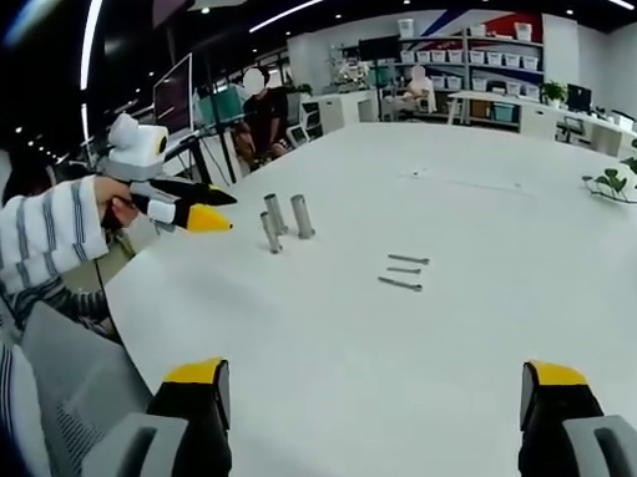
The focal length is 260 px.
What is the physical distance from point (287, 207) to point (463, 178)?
1.180 feet

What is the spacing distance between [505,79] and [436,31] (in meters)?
1.690

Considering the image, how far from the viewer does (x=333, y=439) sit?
6.30 inches

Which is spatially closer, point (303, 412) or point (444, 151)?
point (303, 412)

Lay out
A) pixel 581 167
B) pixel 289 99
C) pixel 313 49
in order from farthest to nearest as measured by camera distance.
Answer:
pixel 313 49 → pixel 289 99 → pixel 581 167

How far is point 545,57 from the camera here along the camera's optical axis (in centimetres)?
244.4

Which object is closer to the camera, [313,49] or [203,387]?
[203,387]

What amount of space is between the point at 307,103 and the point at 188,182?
3565 mm

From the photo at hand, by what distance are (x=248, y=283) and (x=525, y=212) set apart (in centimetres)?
44.2

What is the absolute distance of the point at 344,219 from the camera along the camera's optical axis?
0.422 metres

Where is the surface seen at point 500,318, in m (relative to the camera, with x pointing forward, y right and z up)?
(0.206, 0.175, -0.079)

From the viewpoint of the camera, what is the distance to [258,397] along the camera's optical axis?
0.666 ft

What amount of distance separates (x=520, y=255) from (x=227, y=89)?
6.524ft

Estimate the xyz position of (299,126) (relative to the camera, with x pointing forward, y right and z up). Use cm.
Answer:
(255.6, -22.2, 114.8)

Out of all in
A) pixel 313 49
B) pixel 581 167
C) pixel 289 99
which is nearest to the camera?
pixel 581 167

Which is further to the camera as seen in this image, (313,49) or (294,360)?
(313,49)

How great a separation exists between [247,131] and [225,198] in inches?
85.05

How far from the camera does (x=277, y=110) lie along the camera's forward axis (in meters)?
2.257

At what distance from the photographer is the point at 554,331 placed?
16.8 centimetres

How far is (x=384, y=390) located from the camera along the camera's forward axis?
0.607ft

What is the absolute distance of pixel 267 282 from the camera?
33.5 centimetres

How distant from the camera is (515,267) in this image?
252 millimetres

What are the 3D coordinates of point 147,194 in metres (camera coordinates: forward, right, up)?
(0.231, -0.179, 0.046)
